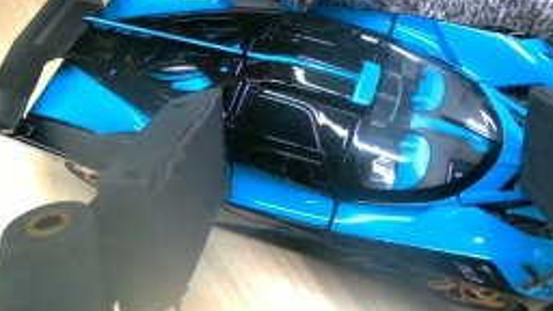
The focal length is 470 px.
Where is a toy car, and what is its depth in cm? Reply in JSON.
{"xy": [374, 98], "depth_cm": 10.4}
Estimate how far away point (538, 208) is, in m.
0.096
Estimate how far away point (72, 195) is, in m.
0.129
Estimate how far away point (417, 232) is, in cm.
9.5
